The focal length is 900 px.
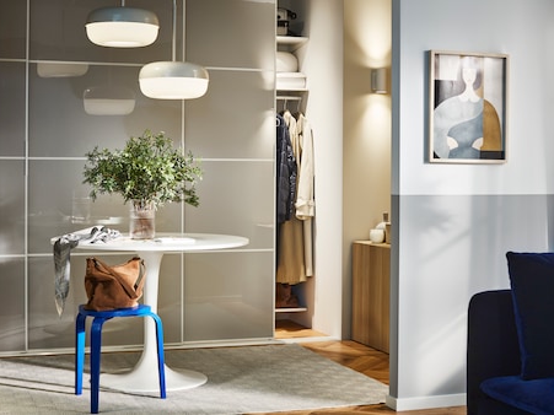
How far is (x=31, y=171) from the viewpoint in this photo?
5.41 meters

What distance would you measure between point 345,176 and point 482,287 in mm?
1834

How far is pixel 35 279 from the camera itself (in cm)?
545

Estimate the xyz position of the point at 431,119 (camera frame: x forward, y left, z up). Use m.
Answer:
(4.25, -0.73, 0.42)

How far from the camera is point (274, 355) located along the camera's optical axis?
18.3 feet

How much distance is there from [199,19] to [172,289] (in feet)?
5.68

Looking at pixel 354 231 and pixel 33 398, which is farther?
pixel 354 231

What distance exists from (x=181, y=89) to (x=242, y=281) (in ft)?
5.24

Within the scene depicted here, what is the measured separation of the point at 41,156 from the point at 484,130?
2655 mm

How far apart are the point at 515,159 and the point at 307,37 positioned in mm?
2358

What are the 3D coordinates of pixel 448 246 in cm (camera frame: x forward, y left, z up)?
(433, -83, -19)

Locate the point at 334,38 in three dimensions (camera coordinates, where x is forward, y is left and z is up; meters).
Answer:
(6.05, -0.39, 1.14)

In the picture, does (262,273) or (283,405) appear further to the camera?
(262,273)

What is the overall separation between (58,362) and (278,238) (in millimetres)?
1825

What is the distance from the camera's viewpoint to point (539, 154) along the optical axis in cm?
450

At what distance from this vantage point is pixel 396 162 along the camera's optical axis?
427 cm

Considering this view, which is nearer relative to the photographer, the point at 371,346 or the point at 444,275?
the point at 444,275

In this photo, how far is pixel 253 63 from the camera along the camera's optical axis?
5857mm

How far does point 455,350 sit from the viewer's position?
437cm

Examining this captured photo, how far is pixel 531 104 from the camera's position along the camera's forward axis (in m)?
4.49

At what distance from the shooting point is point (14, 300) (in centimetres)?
542
